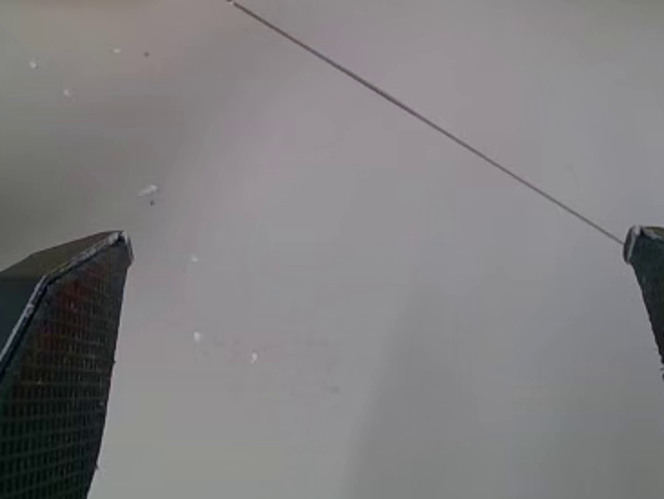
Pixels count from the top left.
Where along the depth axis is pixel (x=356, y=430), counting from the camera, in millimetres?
233 millimetres.

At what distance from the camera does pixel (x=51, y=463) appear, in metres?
0.070 metres.

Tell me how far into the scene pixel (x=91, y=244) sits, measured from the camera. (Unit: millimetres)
89 millimetres.

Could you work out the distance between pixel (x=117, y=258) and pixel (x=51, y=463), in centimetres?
3.1 centimetres.

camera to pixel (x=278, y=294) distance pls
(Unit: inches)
9.8 inches.

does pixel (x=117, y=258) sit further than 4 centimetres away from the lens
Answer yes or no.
Yes.

